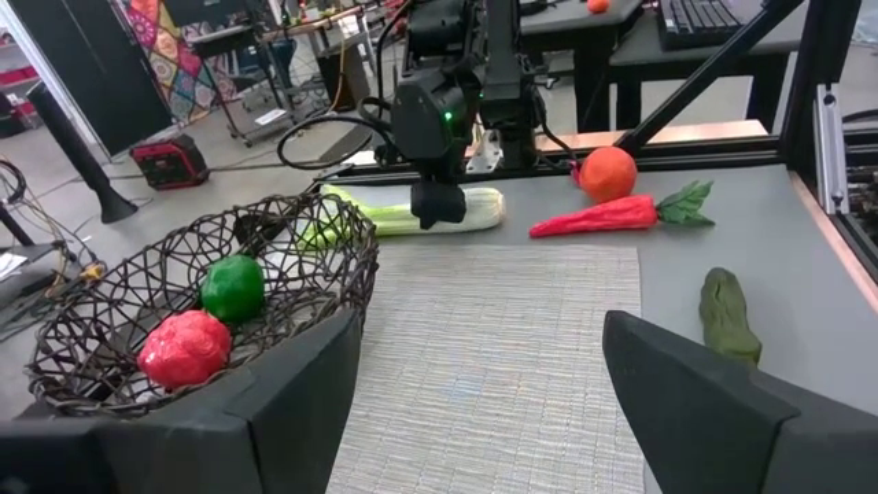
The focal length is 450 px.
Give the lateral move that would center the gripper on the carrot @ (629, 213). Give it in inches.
7.8 to the right
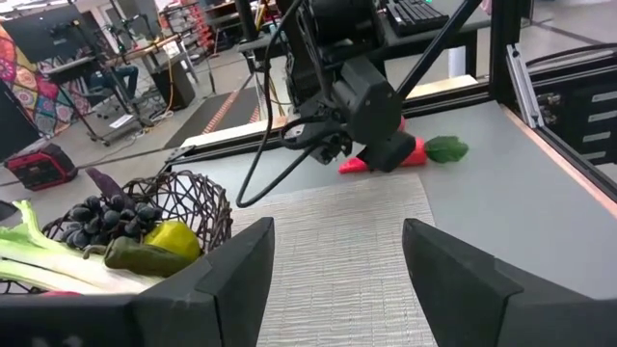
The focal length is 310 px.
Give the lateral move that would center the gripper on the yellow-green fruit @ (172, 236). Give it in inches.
7.4 to the left
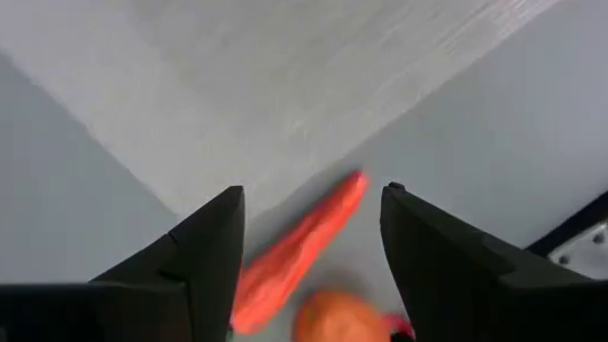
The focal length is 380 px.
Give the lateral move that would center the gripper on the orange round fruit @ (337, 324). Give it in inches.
1.1 to the right
